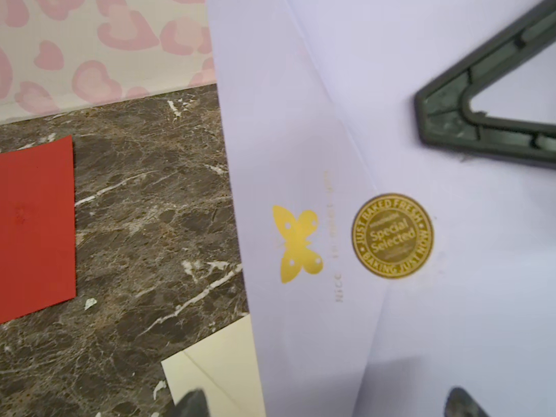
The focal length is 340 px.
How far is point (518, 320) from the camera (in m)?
0.099
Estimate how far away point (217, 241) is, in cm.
34.9
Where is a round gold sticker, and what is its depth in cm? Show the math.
Position in the image: (391, 237)
Edge pixels: (352, 236), (433, 236)
Size in the image = 433 - 352 = 81 px
Physical size ≈ 2.4 cm
Depth = focal length × physical size / size in the image = 340 × 2.4 / 81 = 10.1 cm
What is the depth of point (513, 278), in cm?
9.9
